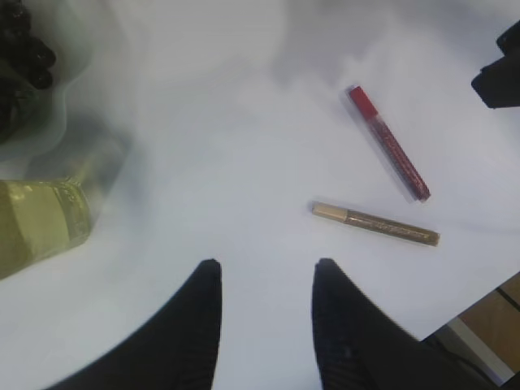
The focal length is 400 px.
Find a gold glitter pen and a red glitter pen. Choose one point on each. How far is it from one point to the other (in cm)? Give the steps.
Gold glitter pen: pixel (349, 217), depth ≈ 38.1 cm
Red glitter pen: pixel (407, 171), depth ≈ 38.7 cm
Gap across the image ≈ 7.2 cm
Depth gap = 38.7 - 38.1 = 0.6 cm
Straight-line distance = √(gap across the image² + depth gap²) = √(7.2² + 0.6²) = 7.2 cm
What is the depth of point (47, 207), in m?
0.28
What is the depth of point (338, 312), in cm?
8.8
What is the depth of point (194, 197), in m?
0.37
